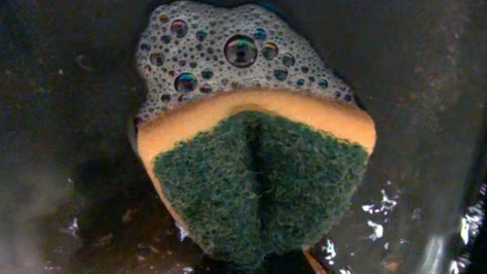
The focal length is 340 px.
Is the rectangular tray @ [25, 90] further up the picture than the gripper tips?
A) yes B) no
A
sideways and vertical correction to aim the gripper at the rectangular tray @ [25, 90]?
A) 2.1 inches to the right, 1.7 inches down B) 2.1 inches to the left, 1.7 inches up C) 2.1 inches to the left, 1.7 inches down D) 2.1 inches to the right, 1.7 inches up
B
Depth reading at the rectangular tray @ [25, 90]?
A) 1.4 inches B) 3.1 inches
B
